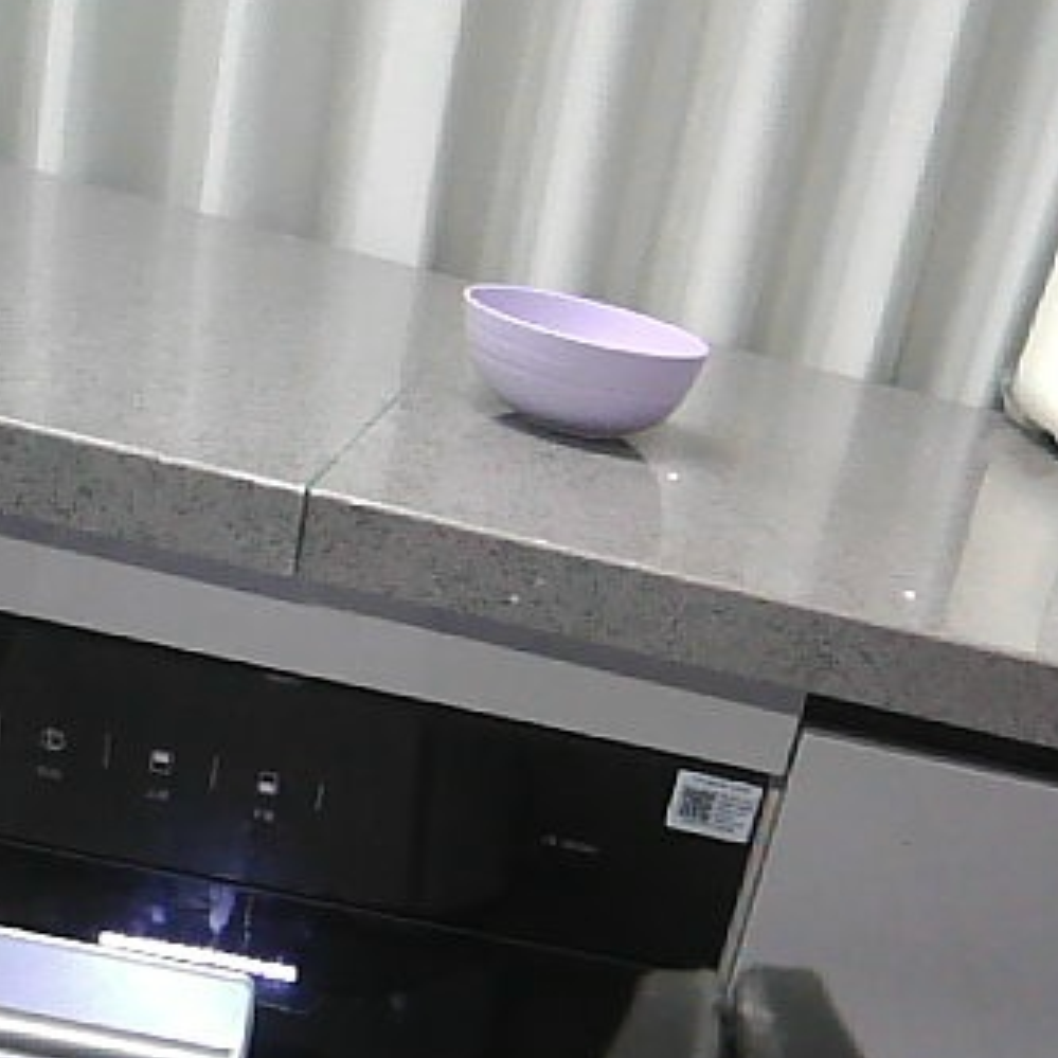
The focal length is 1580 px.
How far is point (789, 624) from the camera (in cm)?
69.0
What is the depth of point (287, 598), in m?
0.690
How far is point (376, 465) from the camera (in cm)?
72.2
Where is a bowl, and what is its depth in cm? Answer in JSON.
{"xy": [598, 370], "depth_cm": 81.2}
